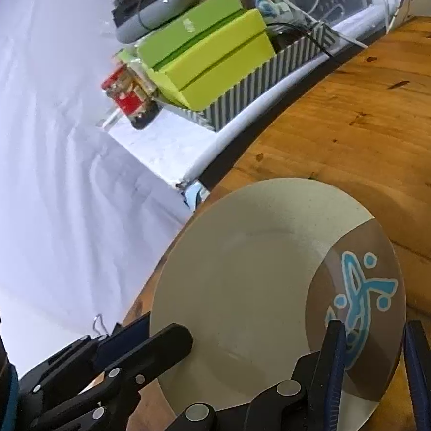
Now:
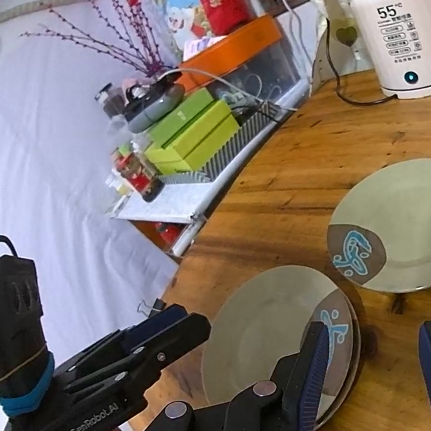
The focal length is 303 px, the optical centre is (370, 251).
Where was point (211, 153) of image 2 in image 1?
[222, 88]
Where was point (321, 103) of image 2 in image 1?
[406, 50]
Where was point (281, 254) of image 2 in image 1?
hidden
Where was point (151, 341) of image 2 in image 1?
moved
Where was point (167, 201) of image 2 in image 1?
[156, 138]
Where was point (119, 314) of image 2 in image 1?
[99, 242]
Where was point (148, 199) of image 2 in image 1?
[137, 126]
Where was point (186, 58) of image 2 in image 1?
out of view
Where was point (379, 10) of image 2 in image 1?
out of view
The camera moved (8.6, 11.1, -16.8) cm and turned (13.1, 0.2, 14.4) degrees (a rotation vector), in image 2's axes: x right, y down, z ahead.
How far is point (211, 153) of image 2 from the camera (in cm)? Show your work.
Same point in image 1: (222, 88)
Lens distortion: too large to triangulate
Estimated depth ≈ 52.6 cm
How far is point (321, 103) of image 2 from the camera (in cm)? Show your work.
Same point in image 1: (406, 50)
Lens distortion: too large to triangulate
Estimated depth ≈ 53.2 cm
